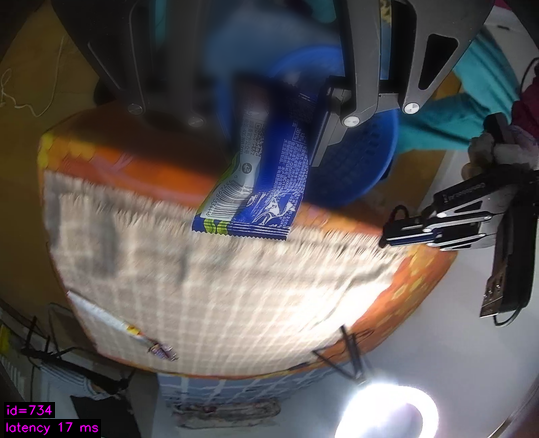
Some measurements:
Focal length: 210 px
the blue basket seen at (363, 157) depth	35.6 centimeters
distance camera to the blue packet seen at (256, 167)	9.7 centimeters
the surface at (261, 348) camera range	41.0 centimeters
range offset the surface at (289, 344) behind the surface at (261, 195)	32.6 centimeters
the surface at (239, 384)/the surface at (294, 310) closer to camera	The surface at (294, 310)
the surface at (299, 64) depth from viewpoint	27.6 centimeters
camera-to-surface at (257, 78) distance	9.3 centimeters
